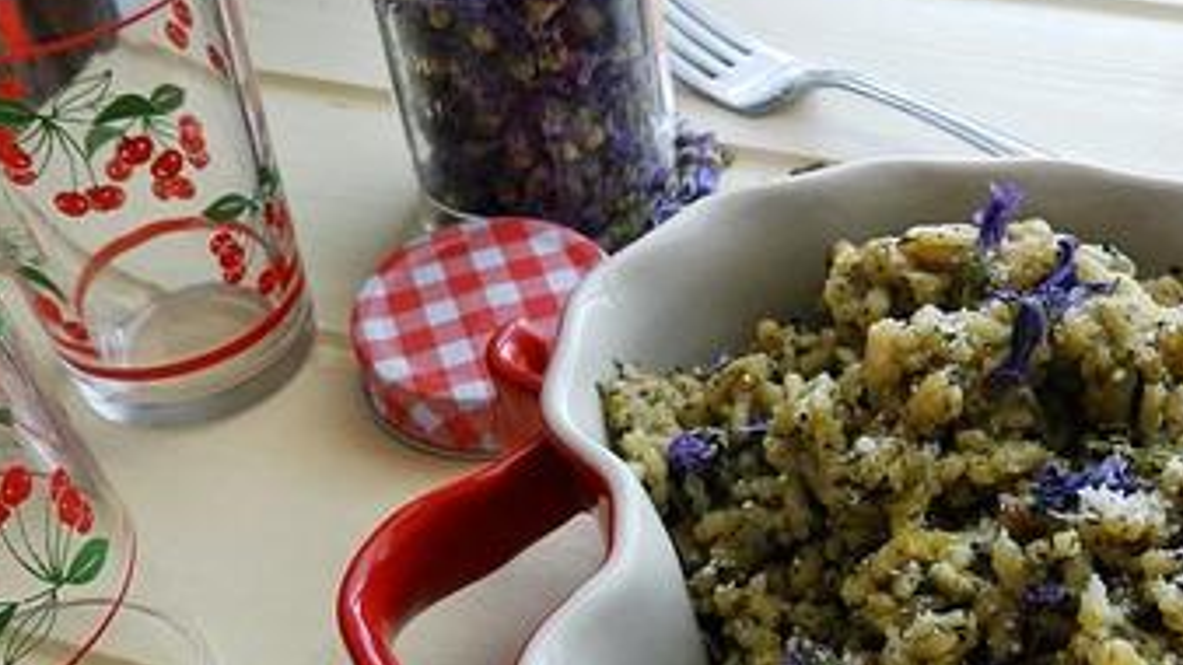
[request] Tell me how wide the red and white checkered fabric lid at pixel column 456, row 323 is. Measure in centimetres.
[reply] approx. 7 cm
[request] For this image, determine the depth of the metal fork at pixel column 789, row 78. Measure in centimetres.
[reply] approx. 78 cm
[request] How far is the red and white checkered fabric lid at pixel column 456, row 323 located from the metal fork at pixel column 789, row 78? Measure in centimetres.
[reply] approx. 14 cm
